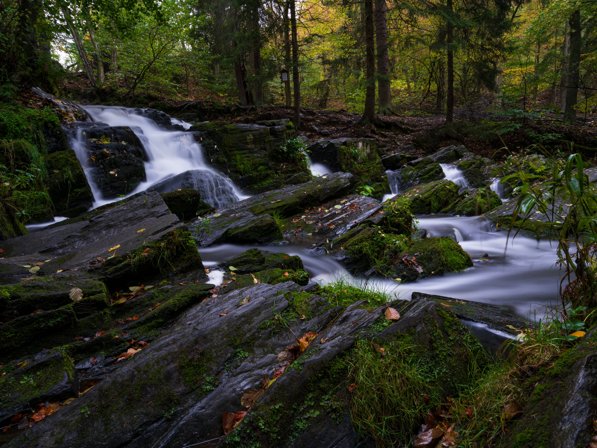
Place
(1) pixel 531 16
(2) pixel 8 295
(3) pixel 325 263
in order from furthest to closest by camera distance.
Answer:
(1) pixel 531 16, (3) pixel 325 263, (2) pixel 8 295

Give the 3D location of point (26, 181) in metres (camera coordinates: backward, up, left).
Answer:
(-6.86, 0.85, 5.48)

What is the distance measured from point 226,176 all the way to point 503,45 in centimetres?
1415

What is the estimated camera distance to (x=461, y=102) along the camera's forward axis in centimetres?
2487

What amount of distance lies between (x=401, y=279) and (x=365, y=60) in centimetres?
1798

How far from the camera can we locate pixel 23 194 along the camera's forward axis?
672cm

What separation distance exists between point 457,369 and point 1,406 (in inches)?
135

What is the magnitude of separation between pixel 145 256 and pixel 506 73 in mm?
24937

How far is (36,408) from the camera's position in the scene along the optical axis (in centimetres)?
262

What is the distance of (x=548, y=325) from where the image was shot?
96.2 inches

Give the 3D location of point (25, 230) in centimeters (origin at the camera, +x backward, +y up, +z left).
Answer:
(-646, -12, 519)

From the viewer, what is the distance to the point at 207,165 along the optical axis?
11.4 meters

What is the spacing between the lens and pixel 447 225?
7.85 m

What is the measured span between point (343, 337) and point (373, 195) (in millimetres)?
8591

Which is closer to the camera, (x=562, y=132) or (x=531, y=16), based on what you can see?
(x=562, y=132)

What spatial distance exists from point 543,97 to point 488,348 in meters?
33.6

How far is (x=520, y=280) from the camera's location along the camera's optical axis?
521 centimetres

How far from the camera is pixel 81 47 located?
15.5 metres

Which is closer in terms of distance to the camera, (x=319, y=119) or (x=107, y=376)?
(x=107, y=376)

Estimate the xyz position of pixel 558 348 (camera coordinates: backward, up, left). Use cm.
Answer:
(-207, -81, -170)

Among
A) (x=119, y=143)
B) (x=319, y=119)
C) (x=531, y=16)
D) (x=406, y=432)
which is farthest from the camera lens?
(x=531, y=16)

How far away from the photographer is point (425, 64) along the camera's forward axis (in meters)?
17.7

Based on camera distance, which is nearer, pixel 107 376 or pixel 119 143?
pixel 107 376
